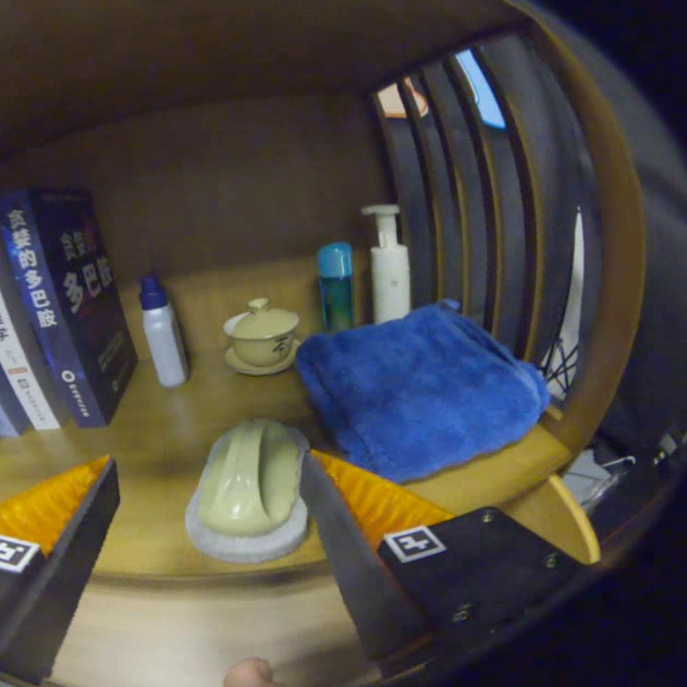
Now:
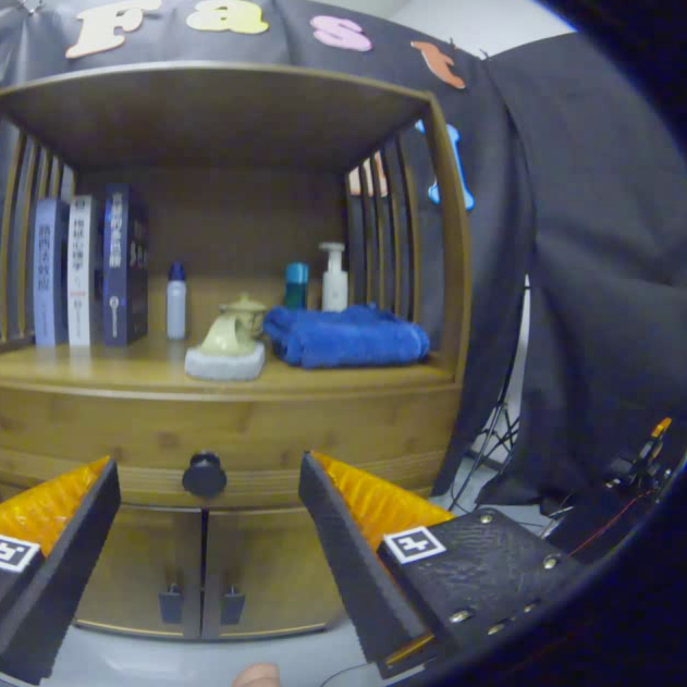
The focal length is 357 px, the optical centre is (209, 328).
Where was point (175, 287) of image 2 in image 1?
[155, 318]
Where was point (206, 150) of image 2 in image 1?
[146, 89]
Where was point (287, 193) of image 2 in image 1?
[292, 128]
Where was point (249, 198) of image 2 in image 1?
[236, 145]
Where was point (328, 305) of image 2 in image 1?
[384, 300]
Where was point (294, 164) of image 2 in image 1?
[293, 86]
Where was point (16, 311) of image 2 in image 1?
out of view
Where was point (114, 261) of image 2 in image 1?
[46, 319]
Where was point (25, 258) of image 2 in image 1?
out of view
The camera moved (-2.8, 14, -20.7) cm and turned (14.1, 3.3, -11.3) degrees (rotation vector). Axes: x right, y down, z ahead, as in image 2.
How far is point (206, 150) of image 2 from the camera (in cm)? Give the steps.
Match in image 1: (146, 89)
Lens distortion: too large to triangulate
Depth by eye ≈ 55.5 cm
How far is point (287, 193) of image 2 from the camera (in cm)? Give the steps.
Match in image 1: (292, 128)
Lens distortion: too large to triangulate
Depth by eye ≈ 64.7 cm
